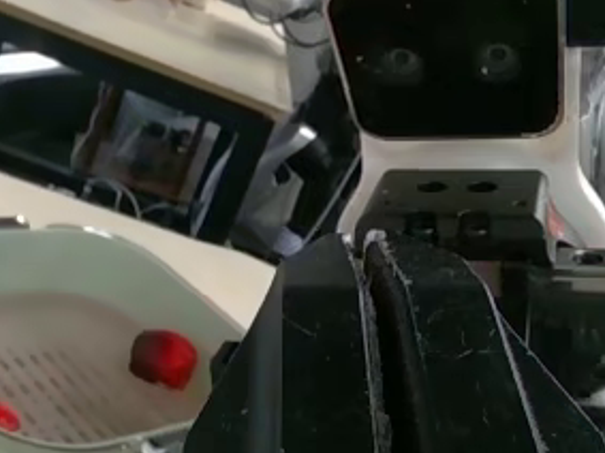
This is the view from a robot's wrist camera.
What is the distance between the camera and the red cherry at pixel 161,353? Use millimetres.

Estimated at 403mm.

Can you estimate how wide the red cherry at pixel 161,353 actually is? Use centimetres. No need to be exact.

Probably around 3cm.

